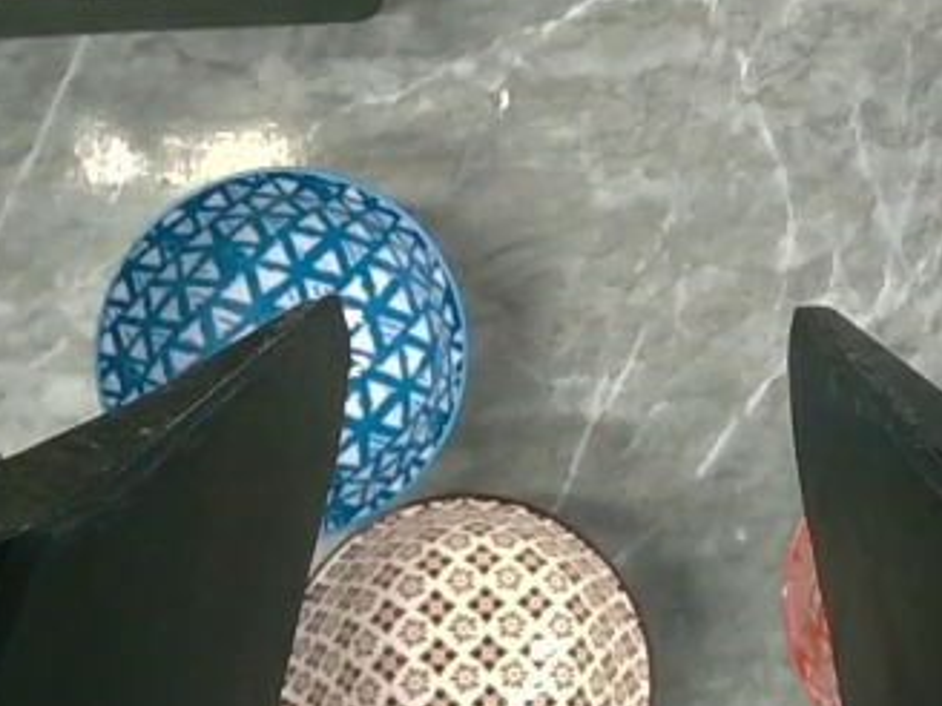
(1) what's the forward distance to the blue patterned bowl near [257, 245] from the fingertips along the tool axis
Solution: About 156 millimetres along the axis.
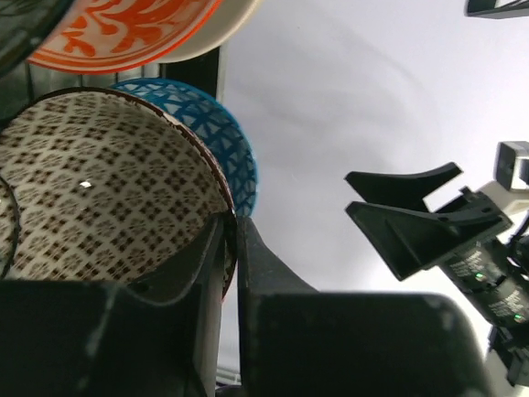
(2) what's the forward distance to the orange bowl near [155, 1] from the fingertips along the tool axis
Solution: About 64 millimetres along the axis.
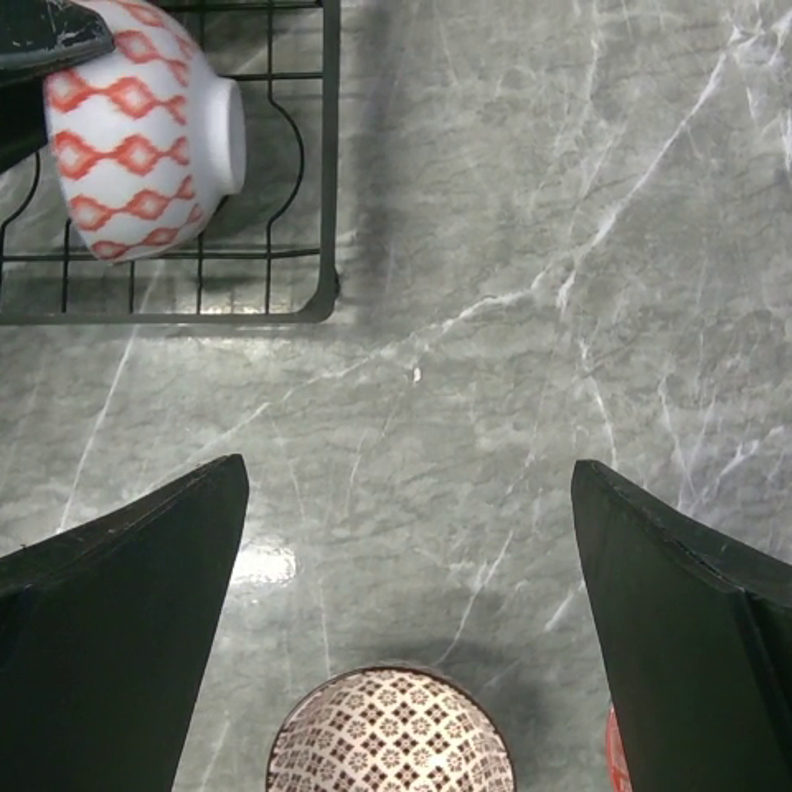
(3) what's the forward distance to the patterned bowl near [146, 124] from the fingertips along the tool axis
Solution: About 154 millimetres along the axis.
